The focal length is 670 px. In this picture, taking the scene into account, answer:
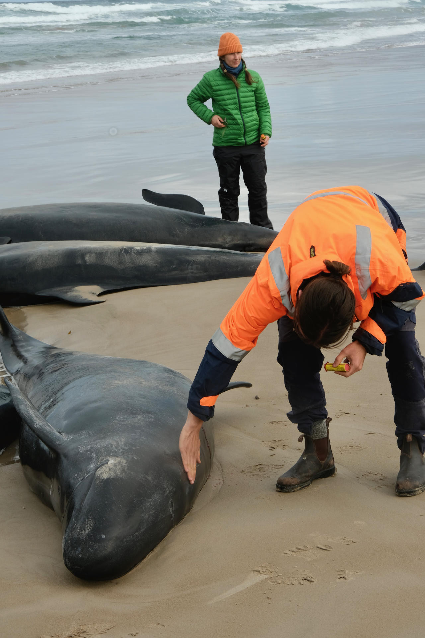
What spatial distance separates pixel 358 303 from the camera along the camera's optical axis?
293cm

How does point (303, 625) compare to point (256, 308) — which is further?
point (256, 308)

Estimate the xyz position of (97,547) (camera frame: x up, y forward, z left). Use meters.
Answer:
(-0.94, 2.76, 0.47)

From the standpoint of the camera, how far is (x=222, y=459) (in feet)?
12.7

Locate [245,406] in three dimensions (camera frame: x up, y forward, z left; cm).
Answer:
(-59, 455, -22)

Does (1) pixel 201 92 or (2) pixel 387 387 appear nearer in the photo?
(2) pixel 387 387

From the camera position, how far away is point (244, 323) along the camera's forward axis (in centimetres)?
290

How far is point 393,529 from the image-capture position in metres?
2.94

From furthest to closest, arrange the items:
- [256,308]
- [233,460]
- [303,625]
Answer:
[233,460] > [256,308] > [303,625]

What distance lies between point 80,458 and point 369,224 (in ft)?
5.56

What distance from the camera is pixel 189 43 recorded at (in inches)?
1316

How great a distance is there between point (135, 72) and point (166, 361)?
22.4m

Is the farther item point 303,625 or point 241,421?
point 241,421

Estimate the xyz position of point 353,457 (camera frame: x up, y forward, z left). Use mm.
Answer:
(-769, 3742, -784)

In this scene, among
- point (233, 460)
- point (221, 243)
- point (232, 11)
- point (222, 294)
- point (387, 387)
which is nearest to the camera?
point (233, 460)

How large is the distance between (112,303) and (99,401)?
3.30 metres

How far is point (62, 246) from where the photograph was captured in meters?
7.54

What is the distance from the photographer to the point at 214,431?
165 inches

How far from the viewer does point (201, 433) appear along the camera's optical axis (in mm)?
3764

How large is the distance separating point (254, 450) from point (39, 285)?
13.2 ft

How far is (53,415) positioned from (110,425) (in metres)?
0.50

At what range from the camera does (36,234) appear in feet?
26.8

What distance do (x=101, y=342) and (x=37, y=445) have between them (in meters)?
2.47
